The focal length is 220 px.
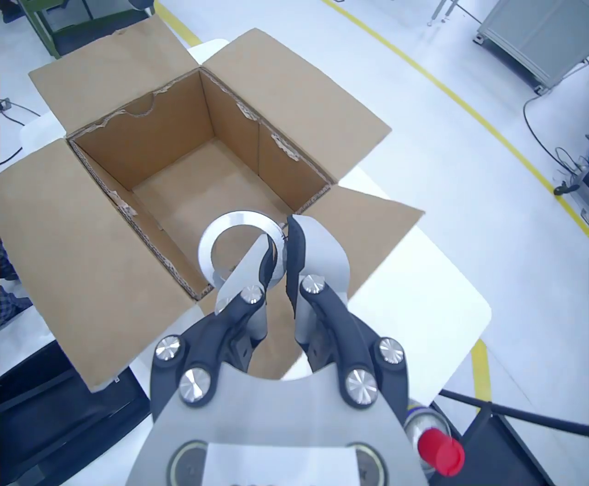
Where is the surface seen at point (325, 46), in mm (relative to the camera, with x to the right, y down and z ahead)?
(334, -1474, 1656)

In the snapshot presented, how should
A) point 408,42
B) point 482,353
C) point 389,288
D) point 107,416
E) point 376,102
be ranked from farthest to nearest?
point 408,42
point 376,102
point 482,353
point 107,416
point 389,288

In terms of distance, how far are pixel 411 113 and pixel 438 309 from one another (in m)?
1.604

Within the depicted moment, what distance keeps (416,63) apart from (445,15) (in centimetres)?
115.8

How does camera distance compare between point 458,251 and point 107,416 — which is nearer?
point 107,416

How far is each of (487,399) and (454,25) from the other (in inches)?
132.14

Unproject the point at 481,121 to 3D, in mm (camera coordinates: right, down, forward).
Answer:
(1559, -881, 1579)

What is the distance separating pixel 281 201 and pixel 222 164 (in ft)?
0.491

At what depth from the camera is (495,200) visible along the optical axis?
1.329 meters

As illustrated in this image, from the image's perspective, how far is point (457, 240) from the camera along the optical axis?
3.953ft

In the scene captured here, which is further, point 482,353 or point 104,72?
point 482,353

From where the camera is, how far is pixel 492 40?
1836 millimetres

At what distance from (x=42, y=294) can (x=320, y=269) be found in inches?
11.54

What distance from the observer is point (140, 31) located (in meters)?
0.324

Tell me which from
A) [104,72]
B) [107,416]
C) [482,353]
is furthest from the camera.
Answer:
[482,353]

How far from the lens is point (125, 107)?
31.5 centimetres

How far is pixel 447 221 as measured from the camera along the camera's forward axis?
4.072ft

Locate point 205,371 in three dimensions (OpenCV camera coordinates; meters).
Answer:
(-0.022, 0.039, 0.061)

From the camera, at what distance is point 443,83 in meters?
1.679

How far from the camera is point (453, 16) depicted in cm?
212.9

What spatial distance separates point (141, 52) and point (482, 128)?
219.9 cm

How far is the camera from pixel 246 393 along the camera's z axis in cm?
5.9
